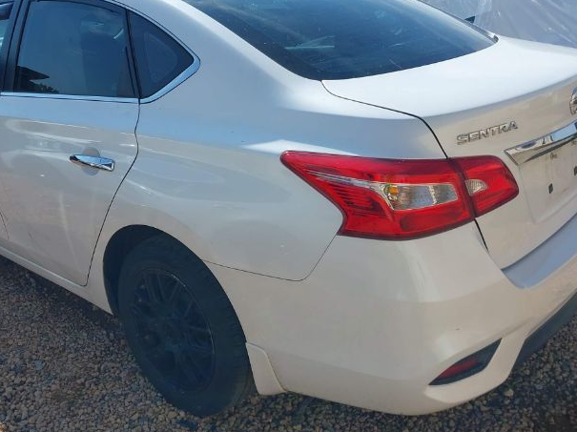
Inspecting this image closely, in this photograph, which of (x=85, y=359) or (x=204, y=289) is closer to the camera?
(x=204, y=289)

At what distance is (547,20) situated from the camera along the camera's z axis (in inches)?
199

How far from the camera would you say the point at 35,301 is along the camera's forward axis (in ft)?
11.9

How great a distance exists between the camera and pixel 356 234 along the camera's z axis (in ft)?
6.20

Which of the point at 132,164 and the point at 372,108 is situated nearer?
the point at 372,108

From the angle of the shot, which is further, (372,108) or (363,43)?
(363,43)

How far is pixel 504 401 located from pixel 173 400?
4.36ft

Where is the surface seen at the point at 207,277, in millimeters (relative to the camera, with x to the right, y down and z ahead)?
(-283, 212, 2286)

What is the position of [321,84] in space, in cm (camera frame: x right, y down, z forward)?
(11, -43, 215)

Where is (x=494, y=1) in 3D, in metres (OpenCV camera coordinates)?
(1.66, -1.74, 5.37)

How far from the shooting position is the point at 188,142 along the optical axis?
223 cm

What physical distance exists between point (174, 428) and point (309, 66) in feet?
5.01

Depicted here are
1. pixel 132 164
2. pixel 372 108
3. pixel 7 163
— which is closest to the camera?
pixel 372 108

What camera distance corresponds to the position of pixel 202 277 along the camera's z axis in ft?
7.52

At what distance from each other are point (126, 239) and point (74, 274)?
478 millimetres

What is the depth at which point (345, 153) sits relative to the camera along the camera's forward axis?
1.90 metres

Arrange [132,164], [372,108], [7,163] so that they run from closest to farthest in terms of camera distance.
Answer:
[372,108], [132,164], [7,163]

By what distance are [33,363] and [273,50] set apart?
1.90 metres

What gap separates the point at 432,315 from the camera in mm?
1890

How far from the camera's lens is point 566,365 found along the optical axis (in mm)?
2911

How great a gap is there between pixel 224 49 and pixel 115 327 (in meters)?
1.73

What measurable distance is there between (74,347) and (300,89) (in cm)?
187

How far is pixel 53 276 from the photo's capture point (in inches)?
122
